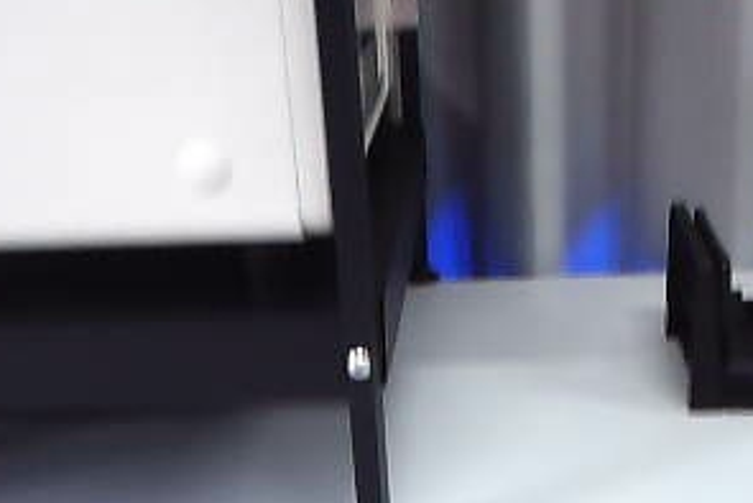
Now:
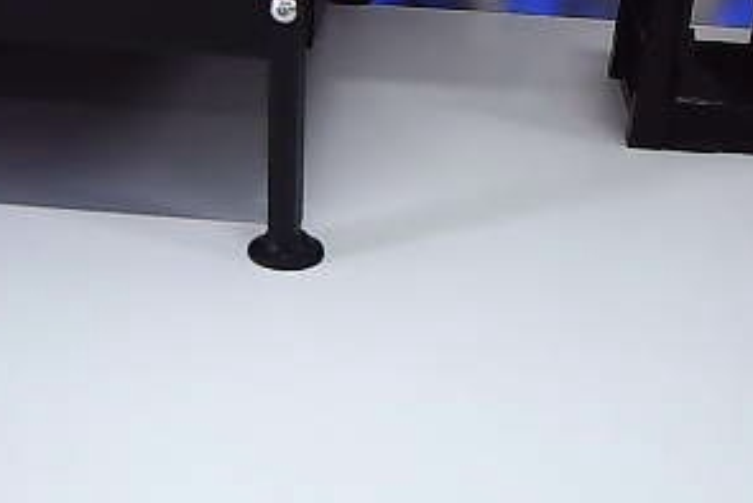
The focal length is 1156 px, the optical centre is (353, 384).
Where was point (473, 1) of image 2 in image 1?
[533, 268]
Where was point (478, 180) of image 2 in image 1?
[550, 461]
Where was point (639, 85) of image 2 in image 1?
[693, 355]
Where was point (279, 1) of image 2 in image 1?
[355, 355]
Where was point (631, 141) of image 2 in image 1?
[692, 404]
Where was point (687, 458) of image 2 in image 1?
out of view
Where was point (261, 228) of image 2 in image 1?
out of view
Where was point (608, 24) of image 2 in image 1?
[662, 278]
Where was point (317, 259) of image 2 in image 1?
out of view
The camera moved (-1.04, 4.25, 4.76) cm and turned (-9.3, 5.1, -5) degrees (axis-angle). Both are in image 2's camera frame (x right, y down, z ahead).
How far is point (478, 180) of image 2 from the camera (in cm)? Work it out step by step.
Same point in image 1: (550, 461)
Lens distortion: small
With the camera's turn undone = (550, 461) rotated by (9.3, -5.1, 5) degrees = (446, 285)
Parallax in y = 285 − 180 = 105 px
Pixels from centre = 285 − 384 = -99 px
Depth = (focal length × move down − pixels from centre × move ahead) ÷ parallax = (1156 × 4.25 − (-99) × 4.76) ÷ 105 = (4913 − (-471.24)) ÷ 105 = 5384.24 ÷ 105 = 51.3 cm
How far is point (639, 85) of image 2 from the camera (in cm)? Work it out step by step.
Same point in image 1: (693, 355)
Lens distortion: small
With the camera's turn undone = (693, 355) rotated by (9.3, -5.1, 5) degrees = (597, 193)
Parallax in y = 193 − 85 = 108 px
Pixels from centre = 193 − 384 = -191 px
Depth = (focal length × move down − pixels from centre × move ahead) ÷ parallax = (1156 × 4.25 − (-191) × 4.76) ÷ 108 = (4913 − (-909.16)) ÷ 108 = 5822.16 ÷ 108 = 53.9 cm
